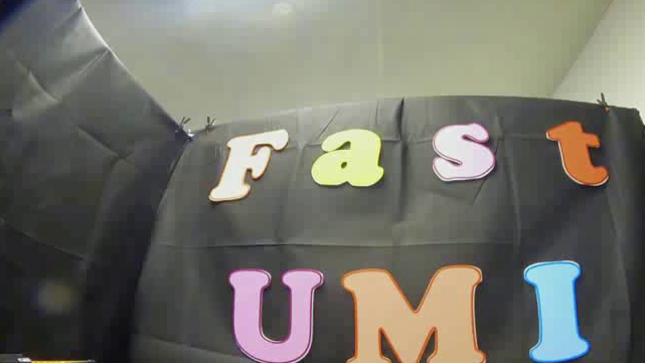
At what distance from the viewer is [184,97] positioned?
2.512m

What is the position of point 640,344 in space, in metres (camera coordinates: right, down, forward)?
(0.797, 0.402, 0.444)

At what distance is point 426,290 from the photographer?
0.733 metres

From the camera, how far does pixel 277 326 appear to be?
0.803 metres

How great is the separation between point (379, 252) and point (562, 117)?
34.14 inches

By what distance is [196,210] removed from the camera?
1.145m

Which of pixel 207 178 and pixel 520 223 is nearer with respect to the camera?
pixel 520 223

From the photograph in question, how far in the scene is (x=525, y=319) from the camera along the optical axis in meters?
0.614

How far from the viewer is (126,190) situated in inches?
41.86

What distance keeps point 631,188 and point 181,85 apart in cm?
279.8

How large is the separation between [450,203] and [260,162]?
2.192ft

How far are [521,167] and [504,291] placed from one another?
439 millimetres

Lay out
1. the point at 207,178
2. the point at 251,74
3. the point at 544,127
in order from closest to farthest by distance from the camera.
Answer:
the point at 544,127 < the point at 207,178 < the point at 251,74

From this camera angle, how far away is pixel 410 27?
1.902m

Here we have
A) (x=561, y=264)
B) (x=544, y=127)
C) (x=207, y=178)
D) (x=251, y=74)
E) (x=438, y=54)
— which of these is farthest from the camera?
(x=251, y=74)

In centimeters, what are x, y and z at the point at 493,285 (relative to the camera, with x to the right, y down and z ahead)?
(41.4, 27.1, 68.9)

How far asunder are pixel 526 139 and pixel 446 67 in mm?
1469

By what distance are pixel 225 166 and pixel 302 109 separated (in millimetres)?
384

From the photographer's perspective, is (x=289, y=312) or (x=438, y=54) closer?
(x=289, y=312)

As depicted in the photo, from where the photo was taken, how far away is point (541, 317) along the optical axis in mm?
597

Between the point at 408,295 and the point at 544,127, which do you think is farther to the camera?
the point at 544,127

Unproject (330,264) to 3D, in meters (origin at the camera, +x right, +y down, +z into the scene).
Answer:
(0.020, 0.248, 0.856)

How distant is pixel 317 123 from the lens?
4.031ft
